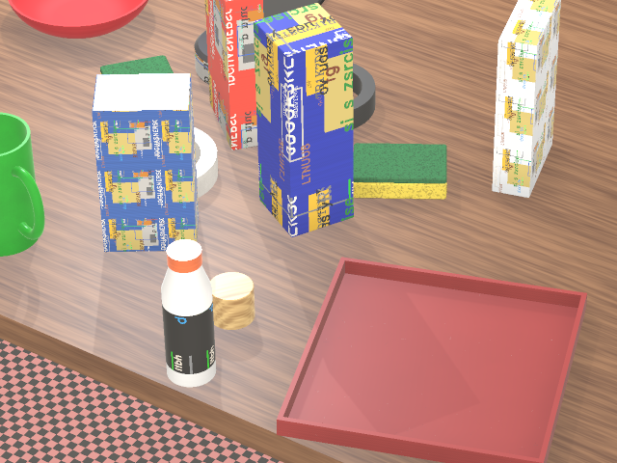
1. Quick check: how far is the mug at (17, 188) from the tray at (435, 366)? Report lengths in feet.
1.4 ft.
2. What's the z-distance of the bottle at (188, 316) from the camera? Report lengths in feet.
6.4 ft.
3. Estimate the distance between the camera and the tray at (435, 366). Report lengths in feet.
6.6 ft.
4. What is the depth value of the mug at (17, 188)? Report lengths in feet.
7.0 ft.
5. The bottle at (188, 316) is how far from the box at (305, 119)? Report lengths in feet.
0.8 ft.
6. does the box at (305, 119) exceed 4 ft in distance from the camera
(yes/no)
Yes.
7. Depth estimate for the point at (376, 186), please. Report lengths in feet.
7.3 ft.
